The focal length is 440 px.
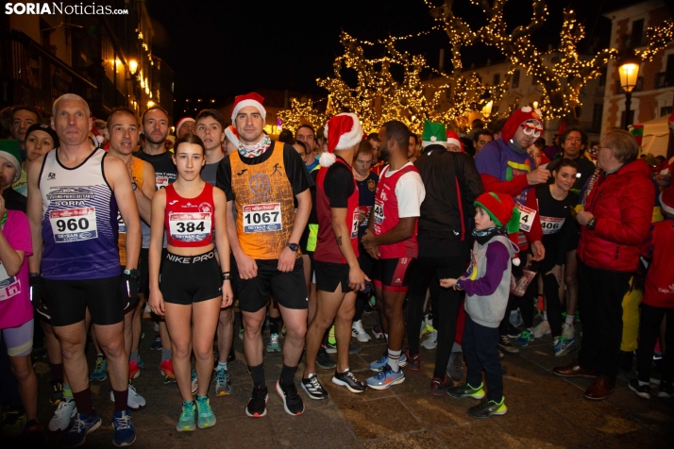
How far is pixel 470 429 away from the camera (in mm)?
3500

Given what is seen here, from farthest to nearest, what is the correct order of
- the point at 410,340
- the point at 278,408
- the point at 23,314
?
the point at 410,340 → the point at 278,408 → the point at 23,314

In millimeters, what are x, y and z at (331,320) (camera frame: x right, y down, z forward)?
(-46, 850, 3859)

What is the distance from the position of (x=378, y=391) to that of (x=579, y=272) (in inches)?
94.7

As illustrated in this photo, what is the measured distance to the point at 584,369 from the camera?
4500 millimetres

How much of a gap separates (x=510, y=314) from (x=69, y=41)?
16.9 meters

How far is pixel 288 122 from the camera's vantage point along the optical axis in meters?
32.2

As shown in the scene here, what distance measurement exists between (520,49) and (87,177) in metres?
14.1

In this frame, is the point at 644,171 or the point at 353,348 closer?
the point at 644,171

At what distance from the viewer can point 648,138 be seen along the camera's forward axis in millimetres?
14164

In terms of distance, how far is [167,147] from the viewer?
9594 mm

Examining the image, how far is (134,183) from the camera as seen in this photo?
159 inches

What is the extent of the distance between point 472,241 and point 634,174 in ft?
5.07

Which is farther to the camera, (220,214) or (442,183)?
(442,183)

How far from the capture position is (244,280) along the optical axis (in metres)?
3.54

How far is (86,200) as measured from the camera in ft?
10.1

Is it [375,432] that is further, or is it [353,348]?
[353,348]

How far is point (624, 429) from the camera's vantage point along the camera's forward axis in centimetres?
354

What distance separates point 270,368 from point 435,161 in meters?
2.73

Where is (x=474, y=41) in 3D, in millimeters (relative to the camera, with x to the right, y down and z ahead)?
(4649, -6182, 14727)

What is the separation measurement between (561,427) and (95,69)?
1782 cm

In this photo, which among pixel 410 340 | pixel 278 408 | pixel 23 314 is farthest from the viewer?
pixel 410 340

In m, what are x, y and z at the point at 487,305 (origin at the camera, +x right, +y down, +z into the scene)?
(1.27, 0.68, 3.66)
